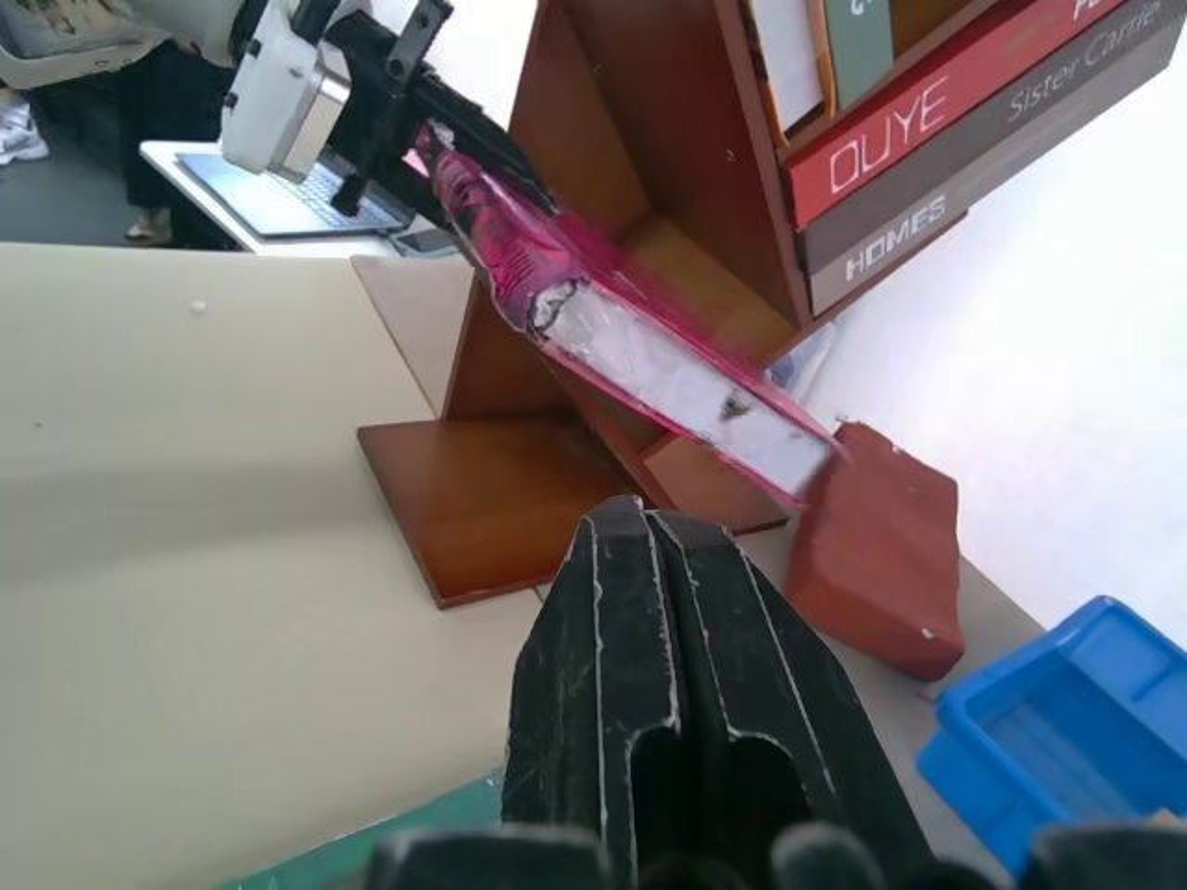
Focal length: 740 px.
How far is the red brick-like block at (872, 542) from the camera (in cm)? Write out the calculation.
Physical size ≈ 11.9 cm
Endpoints: (807, 510), (958, 585)
Size in the image = √((958 − 807)² + (585 − 510)²) = 169 px
Distance from the camera = focal length × physical size / size in the image = 740 × 11.9 / 169 = 52.1 cm
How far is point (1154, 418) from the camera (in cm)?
60.4
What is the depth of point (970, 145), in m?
0.333
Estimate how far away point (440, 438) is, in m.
0.510
